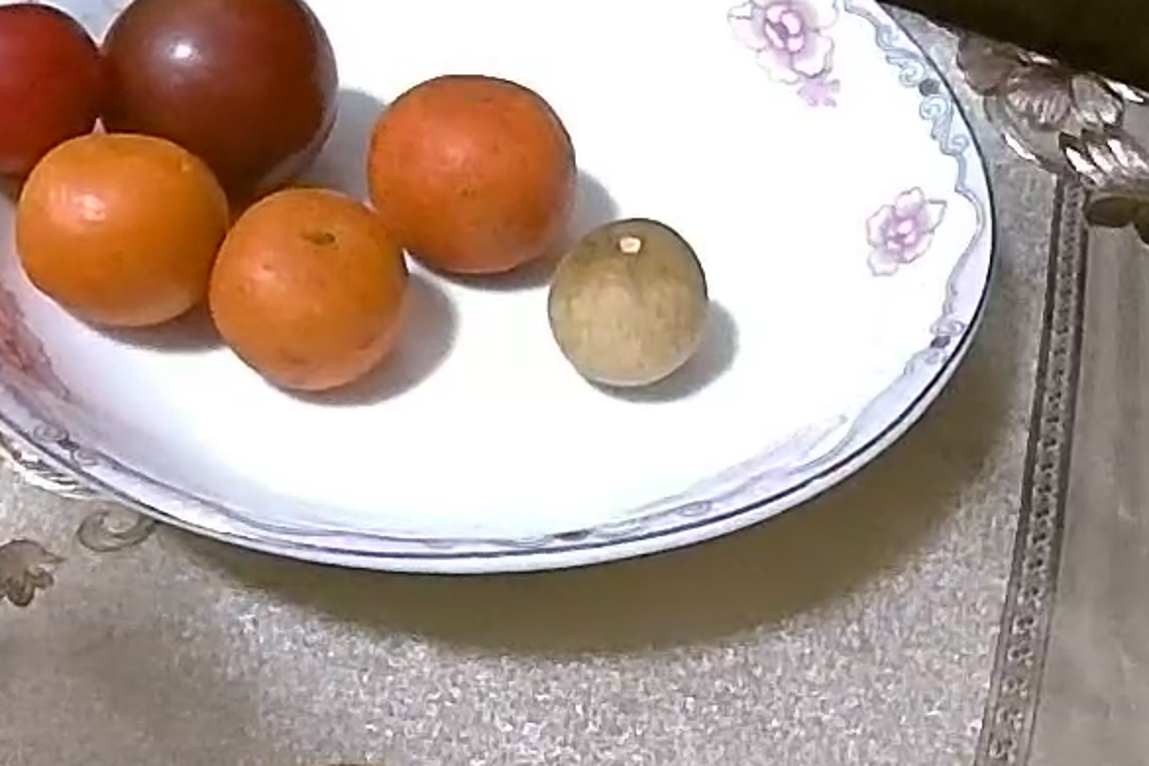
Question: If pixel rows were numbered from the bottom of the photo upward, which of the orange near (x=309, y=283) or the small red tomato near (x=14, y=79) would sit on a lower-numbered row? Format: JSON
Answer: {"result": "the orange"}

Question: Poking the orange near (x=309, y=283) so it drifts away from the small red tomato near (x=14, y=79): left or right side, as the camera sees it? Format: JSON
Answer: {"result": "left"}

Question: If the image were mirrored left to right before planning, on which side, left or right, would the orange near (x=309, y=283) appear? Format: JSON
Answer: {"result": "right"}

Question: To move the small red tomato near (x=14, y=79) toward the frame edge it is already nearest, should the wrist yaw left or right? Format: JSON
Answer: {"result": "right"}

